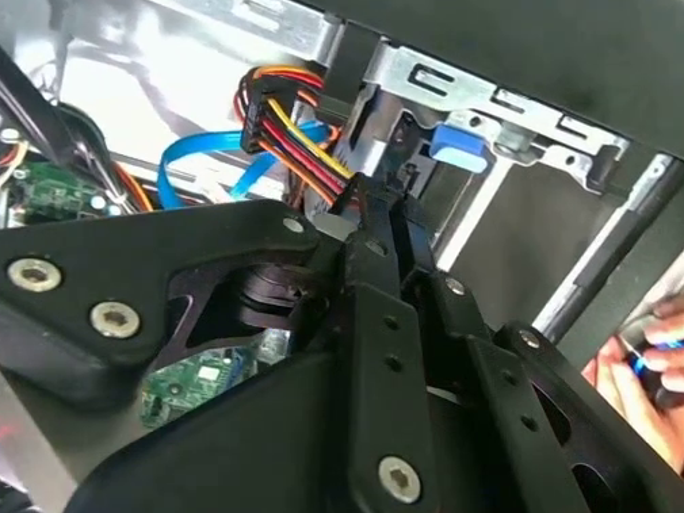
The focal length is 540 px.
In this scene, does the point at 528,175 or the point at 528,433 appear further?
the point at 528,175

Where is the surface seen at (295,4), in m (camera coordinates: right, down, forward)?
(-0.011, -0.060, 0.125)

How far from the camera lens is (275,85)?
155 millimetres

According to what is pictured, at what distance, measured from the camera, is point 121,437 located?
6.8cm

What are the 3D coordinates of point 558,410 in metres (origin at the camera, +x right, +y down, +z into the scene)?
(0.042, 0.030, 0.104)

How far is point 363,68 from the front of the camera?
136 mm

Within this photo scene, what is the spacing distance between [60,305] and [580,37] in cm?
13.1

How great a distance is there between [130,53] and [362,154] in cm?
17.4

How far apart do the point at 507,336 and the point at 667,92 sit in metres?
0.085

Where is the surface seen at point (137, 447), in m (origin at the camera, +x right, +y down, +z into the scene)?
(-0.023, 0.022, 0.062)

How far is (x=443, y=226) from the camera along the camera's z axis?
0.185 metres

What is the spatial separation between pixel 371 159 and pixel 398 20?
0.175 feet

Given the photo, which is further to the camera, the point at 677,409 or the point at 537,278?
the point at 677,409

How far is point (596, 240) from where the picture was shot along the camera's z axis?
0.582 ft

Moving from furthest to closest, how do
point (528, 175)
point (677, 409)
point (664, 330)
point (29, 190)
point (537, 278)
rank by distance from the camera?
point (677, 409) → point (664, 330) → point (29, 190) → point (528, 175) → point (537, 278)

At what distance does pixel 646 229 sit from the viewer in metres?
0.169

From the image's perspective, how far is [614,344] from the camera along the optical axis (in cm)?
44.0

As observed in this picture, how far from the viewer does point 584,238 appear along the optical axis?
0.192m

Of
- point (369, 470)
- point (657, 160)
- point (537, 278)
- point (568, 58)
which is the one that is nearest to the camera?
point (369, 470)

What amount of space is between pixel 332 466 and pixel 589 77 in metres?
0.122

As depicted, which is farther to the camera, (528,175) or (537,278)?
(528,175)

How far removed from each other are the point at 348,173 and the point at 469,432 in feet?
0.284

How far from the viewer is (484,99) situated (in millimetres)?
144
